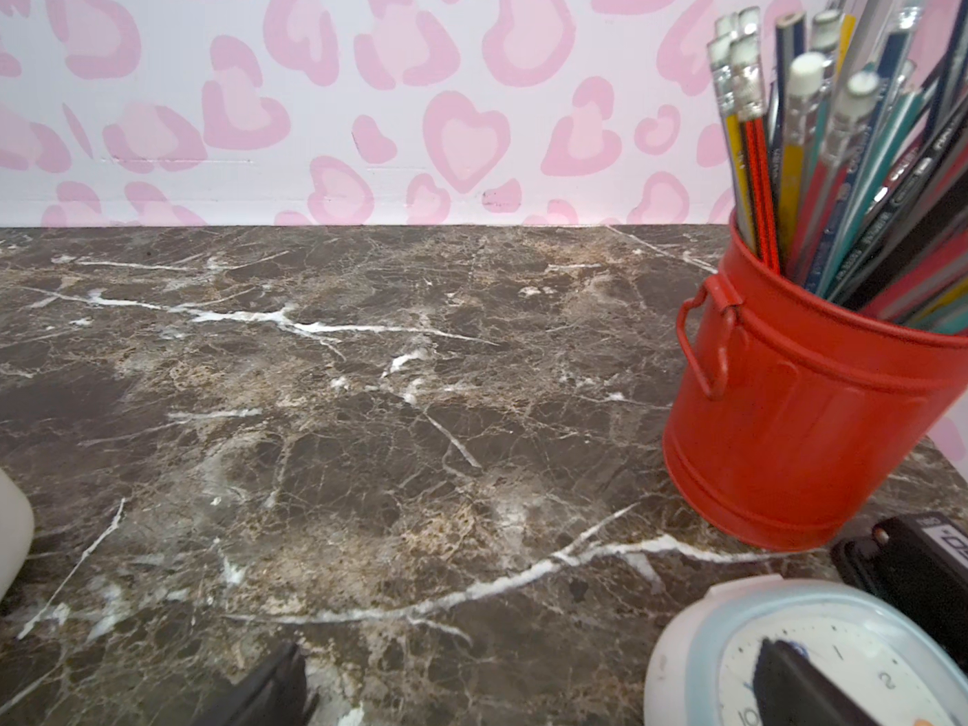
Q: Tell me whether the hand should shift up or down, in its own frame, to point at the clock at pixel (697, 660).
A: down
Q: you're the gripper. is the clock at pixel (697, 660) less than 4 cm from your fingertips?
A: no
